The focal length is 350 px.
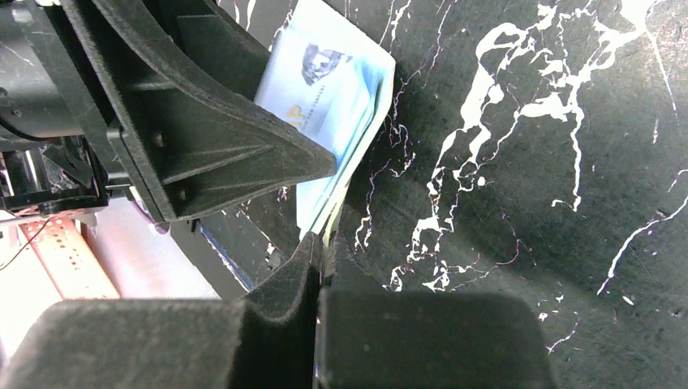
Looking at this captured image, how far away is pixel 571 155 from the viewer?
0.153 m

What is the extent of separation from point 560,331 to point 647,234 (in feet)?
0.197

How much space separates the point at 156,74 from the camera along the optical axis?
0.123m

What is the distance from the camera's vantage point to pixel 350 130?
0.167 metres

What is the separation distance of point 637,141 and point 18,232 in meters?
0.901

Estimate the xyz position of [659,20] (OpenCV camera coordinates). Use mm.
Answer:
(115, -65, 128)

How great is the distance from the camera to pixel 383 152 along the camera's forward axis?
216 mm

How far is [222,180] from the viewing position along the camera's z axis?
16.5cm

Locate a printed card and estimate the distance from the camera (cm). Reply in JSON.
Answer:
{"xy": [324, 73], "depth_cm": 17.9}

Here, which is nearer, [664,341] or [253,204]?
[664,341]

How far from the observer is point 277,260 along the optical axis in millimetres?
312

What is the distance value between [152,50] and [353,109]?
0.086 m

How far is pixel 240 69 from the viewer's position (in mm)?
190

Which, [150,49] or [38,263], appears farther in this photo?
[38,263]

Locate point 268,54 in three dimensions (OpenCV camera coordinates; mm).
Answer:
(-42, -79, 193)

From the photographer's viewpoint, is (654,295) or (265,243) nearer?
(654,295)

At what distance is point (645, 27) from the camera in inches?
5.13

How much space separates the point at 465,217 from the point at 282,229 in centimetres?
15.9
